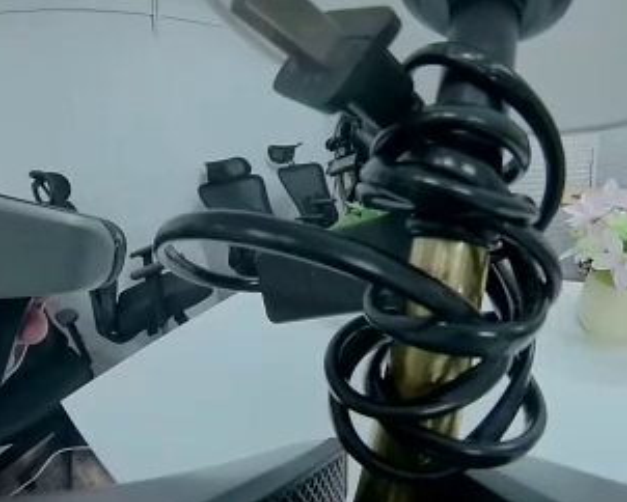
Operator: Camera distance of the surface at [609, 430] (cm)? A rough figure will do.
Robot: approx. 17 cm
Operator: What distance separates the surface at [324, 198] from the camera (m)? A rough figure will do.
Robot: approx. 2.68 m
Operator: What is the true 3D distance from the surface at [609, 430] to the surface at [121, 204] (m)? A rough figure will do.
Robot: approx. 2.19 m
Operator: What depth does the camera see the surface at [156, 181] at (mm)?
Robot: approx. 1961 mm
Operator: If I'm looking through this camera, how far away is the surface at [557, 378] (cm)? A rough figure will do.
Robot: approx. 25 cm
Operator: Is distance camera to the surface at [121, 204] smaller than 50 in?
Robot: no
